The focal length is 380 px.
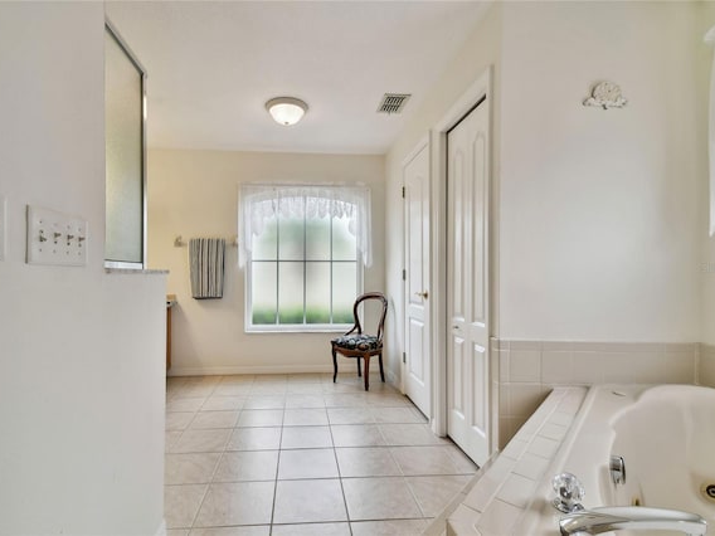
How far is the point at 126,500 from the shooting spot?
4.08ft

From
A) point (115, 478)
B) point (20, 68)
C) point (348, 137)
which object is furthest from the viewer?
point (348, 137)

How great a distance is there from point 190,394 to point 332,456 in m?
1.83

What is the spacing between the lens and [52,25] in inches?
34.4

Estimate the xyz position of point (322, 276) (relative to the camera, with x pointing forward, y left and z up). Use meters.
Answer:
(4.44, 0.41, -0.10)

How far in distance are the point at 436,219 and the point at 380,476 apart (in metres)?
1.68

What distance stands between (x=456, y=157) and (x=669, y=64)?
1089mm

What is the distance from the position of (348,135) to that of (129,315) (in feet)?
9.94

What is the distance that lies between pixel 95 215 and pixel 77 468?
69cm

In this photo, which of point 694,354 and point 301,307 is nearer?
point 694,354

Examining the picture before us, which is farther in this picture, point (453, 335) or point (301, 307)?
point (301, 307)

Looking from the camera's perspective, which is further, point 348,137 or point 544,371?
point 348,137

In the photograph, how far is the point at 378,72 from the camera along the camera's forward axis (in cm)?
264

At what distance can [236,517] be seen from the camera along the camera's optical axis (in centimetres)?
175

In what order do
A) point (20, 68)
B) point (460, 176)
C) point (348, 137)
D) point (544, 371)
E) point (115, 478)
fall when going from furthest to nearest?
point (348, 137) > point (460, 176) > point (544, 371) > point (115, 478) > point (20, 68)

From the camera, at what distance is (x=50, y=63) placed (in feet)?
2.85

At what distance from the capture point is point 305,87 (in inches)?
111

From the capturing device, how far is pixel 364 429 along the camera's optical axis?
2.74 metres

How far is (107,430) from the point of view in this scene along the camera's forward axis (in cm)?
112

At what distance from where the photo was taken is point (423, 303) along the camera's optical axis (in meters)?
3.01

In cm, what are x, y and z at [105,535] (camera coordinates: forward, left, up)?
(110, 75, -80)

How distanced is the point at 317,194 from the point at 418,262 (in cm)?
166

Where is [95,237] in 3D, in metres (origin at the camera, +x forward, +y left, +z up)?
(1.07, 0.76, 0.09)
